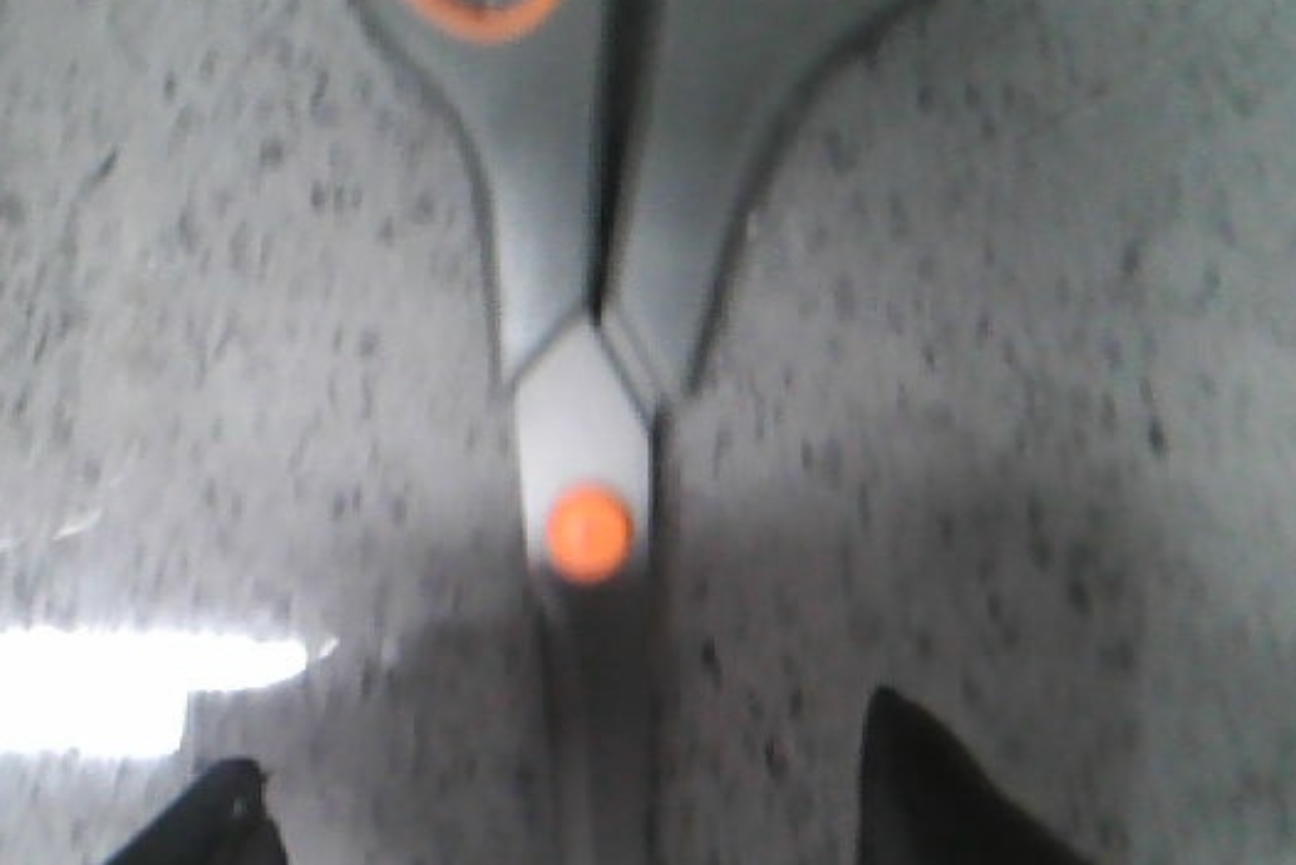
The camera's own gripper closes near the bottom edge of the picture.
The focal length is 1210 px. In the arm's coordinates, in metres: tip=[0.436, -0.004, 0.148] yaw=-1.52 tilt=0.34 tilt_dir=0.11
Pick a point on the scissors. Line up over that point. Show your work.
Scissors: at (607, 247)
Going straight down, the gripper lands at: (588, 769)
Error right in the picture ≈ 0.003 m
Error up in the picture ≈ 0.061 m
Picture right, in the arm's axes = (cos(yaw), sin(yaw)) = (cos(-1.52), sin(-1.52)) = (0.051, -0.999)
Picture up, in the arm's axes = (-sin(yaw), cos(yaw)) = (0.999, 0.051)
Move = error right * picture right + error up * picture up = 0.003 * (0.051, -0.999) + 0.061 * (0.999, 0.051) = (0.061, 0.000) m
New position = tip + move = (0.436, -0.004) + (0.061, 0.000) = (0.497, -0.004) m
Distance to move = sqrt(0.061^2 + 0.000^2) = 0.061 m
Already lined up (within 0.02 m)? 0.061 >= 0.02, so no
